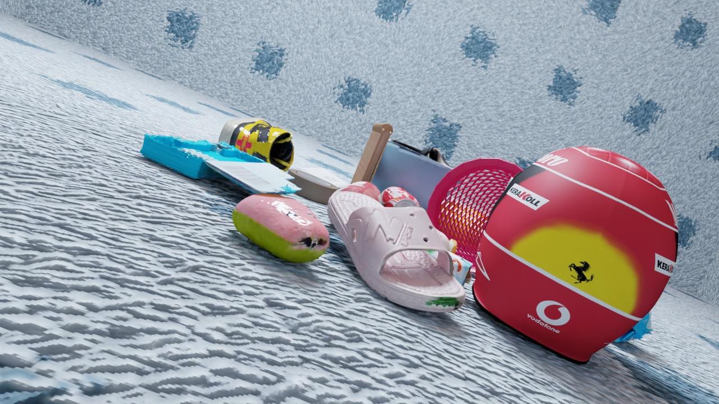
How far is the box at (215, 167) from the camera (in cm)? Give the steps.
Edge pixels: (140, 150), (300, 189)
Real size across the view ≈ 24.4 cm
Apparent size = sqrt((300 - 140)^2 + (189 - 150)^2) = 165 px
Focal length ≈ 520 px
Distance = focal length * real size / apparent size = 520 * 24.4 / 165 = 76.9 cm
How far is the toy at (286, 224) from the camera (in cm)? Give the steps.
Edge pixels: (239, 202), (325, 252)
Real size across the view ≈ 9.7 cm
Apparent size = sqrt((325 - 239)^2 + (252 - 202)^2) = 99 px
Distance = focal length * real size / apparent size = 520 * 9.7 / 99 = 50.9 cm
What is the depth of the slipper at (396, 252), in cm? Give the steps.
Edge pixels: (331, 195), (461, 305)
Real size across the view ≈ 18.8 cm
Apparent size = sqrt((461 - 331)^2 + (305 - 195)^2) = 170 px
Distance = focal length * real size / apparent size = 520 * 18.8 / 170 = 57.5 cm
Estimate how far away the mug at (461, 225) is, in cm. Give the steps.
Edge pixels: (476, 202), (476, 250)
Real size across the view ≈ 10.1 cm
Apparent size = 250 - 202 = 48 px
Distance = focal length * real size / apparent size = 520 * 10.1 / 48 = 109.4 cm
